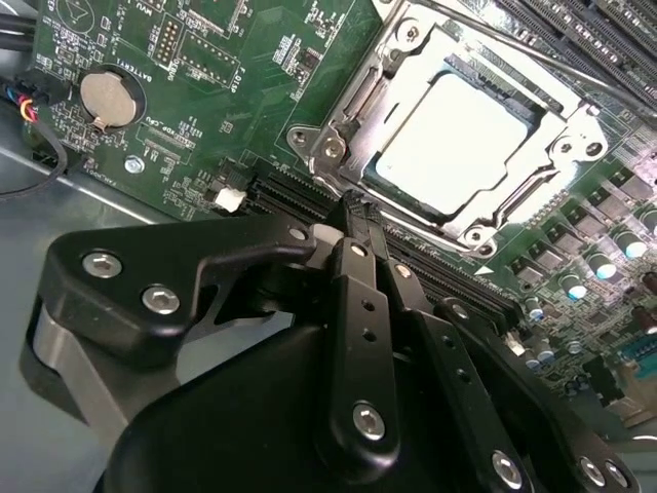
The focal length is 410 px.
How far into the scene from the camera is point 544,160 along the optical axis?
151 millimetres

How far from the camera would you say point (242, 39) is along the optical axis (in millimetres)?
136

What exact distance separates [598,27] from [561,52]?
0.012 metres

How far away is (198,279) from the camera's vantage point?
0.257ft

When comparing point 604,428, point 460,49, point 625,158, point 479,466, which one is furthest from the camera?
point 604,428

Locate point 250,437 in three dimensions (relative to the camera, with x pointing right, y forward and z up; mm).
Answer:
(-11, 59, -28)

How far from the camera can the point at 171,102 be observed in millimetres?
150

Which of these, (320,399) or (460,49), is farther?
(460,49)

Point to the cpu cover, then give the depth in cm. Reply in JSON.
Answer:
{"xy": [354, 108], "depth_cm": 14.0}

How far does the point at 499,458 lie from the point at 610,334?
179mm

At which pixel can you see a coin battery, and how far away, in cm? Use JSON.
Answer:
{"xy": [108, 98], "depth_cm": 14.4}

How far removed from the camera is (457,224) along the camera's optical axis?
0.165 metres

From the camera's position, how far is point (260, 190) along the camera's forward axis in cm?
15.8

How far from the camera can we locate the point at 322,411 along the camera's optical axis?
0.210 ft

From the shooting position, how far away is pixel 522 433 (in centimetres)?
9.1

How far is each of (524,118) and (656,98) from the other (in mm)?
44

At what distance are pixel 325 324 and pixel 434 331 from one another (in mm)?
26

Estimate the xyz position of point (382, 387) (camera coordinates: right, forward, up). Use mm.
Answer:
(10, 70, -25)

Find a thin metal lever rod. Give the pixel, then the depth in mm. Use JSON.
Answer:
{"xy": [543, 58], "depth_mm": 131}

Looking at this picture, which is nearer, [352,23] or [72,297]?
[72,297]
